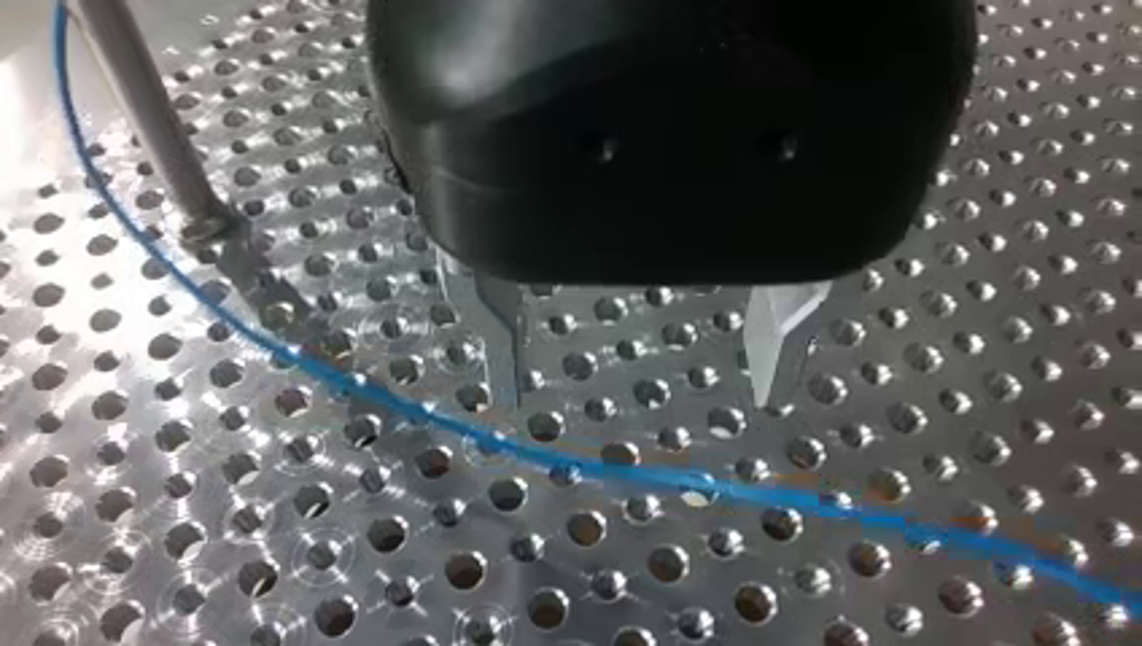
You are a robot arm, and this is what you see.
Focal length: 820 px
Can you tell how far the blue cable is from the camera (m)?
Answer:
approx. 0.194 metres
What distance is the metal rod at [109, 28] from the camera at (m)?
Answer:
approx. 0.184 metres
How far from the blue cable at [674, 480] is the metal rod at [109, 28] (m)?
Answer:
approx. 0.165 metres
